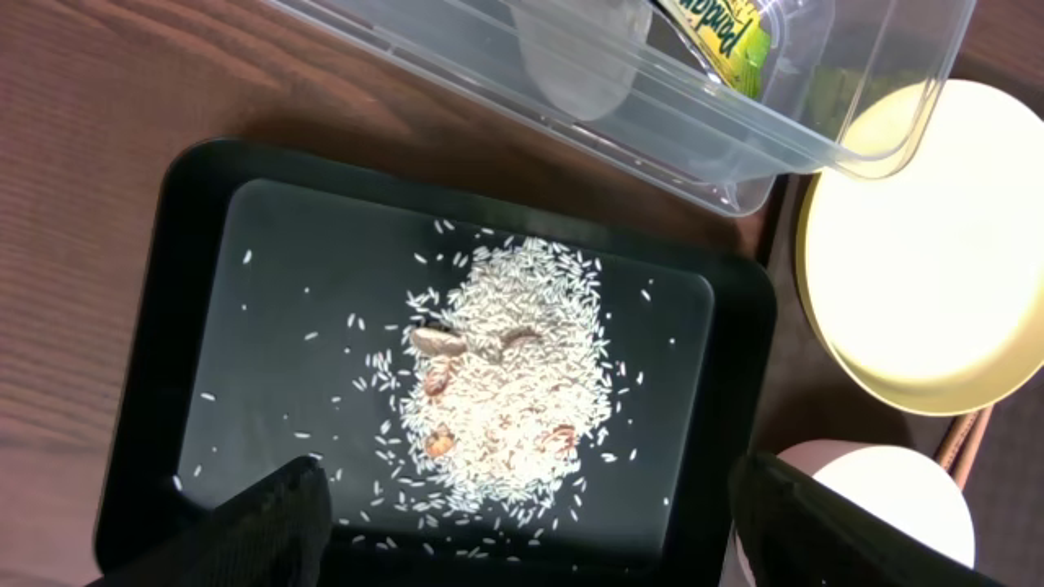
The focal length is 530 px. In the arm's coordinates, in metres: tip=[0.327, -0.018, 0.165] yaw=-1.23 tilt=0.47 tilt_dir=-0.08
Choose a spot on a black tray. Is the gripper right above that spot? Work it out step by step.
Black tray: at (212, 261)
Where the gripper would land: (453, 354)
Gap right in the image ≈ -0.110 m
Gap up in the image ≈ 0.044 m
Image right, in the arm's axes = (cos(yaw), sin(yaw)) = (cos(-1.23), sin(-1.23)) = (0.334, -0.942)
Image up, in the arm's axes = (-sin(yaw), cos(yaw)) = (0.942, 0.334)
Move = gap right * image right + gap up * image up = -0.110 * (0.334, -0.942) + 0.044 * (0.942, 0.334) = (0.005, 0.118) m
Target = tip + move = (0.327, -0.018) + (0.005, 0.118) = (0.332, 0.100) m
Length of the move = sqrt(0.005^2 + 0.118^2) = 0.118 m
Lined up (within 0.02 m)? 0.118 >= 0.02, so no
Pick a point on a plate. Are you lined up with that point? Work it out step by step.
Plate: at (930, 261)
Where the gripper would land: (453, 354)
Gap right in the image ≈ 0.279 m
Gap up in the image ≈ 0.048 m
Image right, in the arm's axes = (cos(yaw), sin(yaw)) = (cos(-1.23), sin(-1.23)) = (0.334, -0.942)
Image up, in the arm's axes = (-sin(yaw), cos(yaw)) = (0.942, 0.334)
Move = gap right * image right + gap up * image up = 0.279 * (0.334, -0.942) + 0.048 * (0.942, 0.334) = (0.138, -0.247) m
Target = tip + move = (0.327, -0.018) + (0.138, -0.247) = (0.465, -0.265) m
Length of the move = sqrt(0.138^2 + (-0.247)^2) = 0.283 m
Lined up (within 0.02 m)? 0.283 >= 0.02, so no
